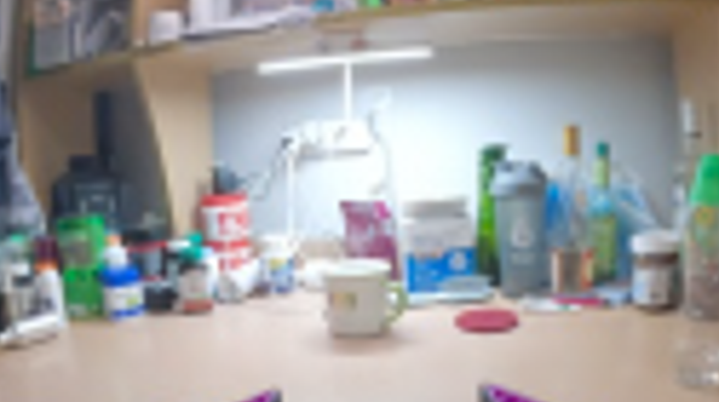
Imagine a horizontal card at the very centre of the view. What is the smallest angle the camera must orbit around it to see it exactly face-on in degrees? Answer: 85
